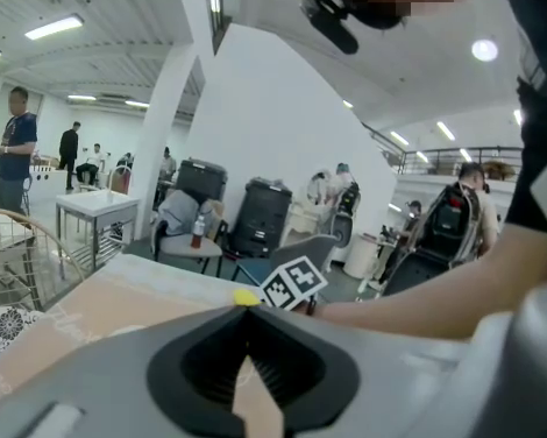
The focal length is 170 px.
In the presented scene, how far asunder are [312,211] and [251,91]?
82.79 inches

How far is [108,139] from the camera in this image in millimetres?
3293

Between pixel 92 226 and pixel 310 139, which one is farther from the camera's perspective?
pixel 310 139

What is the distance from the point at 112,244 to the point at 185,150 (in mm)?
1649

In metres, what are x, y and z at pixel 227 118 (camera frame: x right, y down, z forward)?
(-0.647, -1.522, 2.346)

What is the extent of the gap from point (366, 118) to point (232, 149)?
763.7cm

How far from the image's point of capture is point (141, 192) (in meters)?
1.49

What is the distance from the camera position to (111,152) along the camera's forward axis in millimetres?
3402

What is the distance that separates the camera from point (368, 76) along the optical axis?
4.70 meters

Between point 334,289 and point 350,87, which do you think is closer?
point 334,289

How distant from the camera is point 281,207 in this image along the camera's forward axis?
207.3 centimetres

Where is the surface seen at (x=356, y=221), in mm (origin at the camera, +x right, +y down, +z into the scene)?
(1598, 56, 3295)

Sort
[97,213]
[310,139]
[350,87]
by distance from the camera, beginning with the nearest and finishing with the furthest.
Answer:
[97,213]
[310,139]
[350,87]

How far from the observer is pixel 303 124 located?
8.712 ft

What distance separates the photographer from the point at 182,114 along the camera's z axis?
13.283ft

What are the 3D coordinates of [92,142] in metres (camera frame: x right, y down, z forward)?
(-5.045, -2.244, 3.130)

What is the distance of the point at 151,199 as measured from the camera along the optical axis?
1681 mm

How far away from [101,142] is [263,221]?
5.25 metres

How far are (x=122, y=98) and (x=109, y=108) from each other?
0.63 meters

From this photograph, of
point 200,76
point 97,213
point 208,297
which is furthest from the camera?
point 200,76

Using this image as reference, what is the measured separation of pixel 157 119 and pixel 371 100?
25.420 ft

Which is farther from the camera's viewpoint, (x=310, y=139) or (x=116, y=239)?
(x=310, y=139)

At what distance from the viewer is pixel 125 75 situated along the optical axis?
2.12m
